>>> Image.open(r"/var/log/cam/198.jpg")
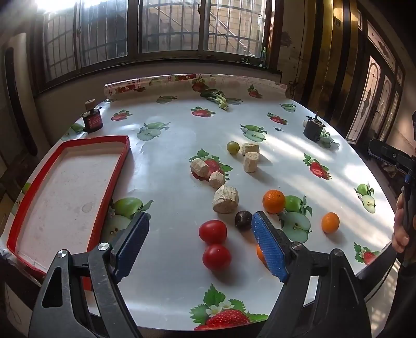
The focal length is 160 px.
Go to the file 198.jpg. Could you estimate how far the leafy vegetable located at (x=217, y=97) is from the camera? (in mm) 555
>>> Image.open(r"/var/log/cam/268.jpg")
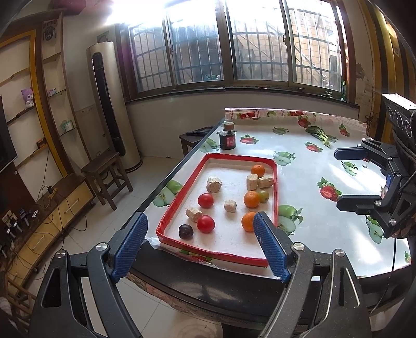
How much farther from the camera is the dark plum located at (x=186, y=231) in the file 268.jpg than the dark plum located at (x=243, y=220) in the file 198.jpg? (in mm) 76
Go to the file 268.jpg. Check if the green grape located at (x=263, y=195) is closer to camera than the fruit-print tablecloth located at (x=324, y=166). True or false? True.
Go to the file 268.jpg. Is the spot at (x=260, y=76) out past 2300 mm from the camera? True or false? False.
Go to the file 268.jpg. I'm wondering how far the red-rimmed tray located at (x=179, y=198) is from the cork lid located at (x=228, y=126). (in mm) 310
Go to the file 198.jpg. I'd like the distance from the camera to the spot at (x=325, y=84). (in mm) 915
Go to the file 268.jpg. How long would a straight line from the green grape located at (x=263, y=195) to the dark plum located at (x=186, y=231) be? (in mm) 177
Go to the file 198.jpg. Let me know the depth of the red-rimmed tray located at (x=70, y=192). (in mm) 224
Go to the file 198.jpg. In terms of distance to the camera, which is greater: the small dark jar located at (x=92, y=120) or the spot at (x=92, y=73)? spot at (x=92, y=73)
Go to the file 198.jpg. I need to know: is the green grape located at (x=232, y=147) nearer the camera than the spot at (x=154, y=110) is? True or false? True.
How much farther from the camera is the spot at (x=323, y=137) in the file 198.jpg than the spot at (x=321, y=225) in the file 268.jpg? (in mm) 173
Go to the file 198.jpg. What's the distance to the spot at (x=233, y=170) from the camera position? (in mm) 293
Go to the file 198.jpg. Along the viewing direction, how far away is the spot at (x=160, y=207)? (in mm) 226
